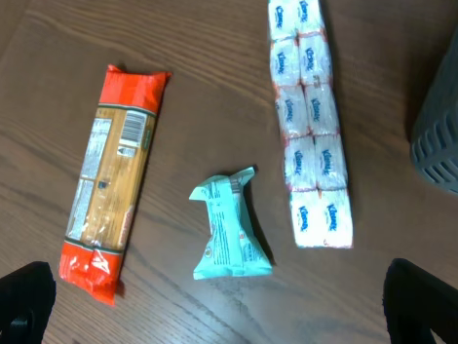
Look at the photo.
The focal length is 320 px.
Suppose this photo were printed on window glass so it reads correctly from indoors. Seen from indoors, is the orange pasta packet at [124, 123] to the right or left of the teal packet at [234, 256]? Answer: left
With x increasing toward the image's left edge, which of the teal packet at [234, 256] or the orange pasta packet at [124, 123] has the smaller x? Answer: the teal packet
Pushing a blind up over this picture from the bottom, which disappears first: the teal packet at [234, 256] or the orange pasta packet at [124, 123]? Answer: the teal packet
